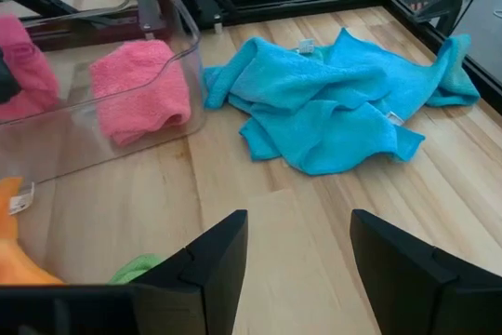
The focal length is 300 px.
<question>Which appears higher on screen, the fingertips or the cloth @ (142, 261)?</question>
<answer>The fingertips are higher in the image.</answer>
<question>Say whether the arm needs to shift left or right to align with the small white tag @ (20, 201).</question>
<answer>Left, that's it.</answer>
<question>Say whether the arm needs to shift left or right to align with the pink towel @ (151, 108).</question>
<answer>Left, that's it.</answer>
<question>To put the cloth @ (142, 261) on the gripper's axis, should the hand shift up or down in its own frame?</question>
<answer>Move the gripper down.</answer>
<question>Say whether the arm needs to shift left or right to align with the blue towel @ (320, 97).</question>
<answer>Right, that's it.</answer>
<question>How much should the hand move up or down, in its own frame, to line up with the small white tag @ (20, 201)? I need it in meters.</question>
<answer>The gripper should go 0.074 m down.</answer>
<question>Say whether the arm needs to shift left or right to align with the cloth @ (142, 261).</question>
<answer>Left, that's it.</answer>
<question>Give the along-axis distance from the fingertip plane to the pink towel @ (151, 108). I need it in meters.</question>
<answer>Around 0.218 m forward.</answer>
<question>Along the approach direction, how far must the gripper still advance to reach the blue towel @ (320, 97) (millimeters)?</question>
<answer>Roughly 245 mm ahead of the tips.</answer>
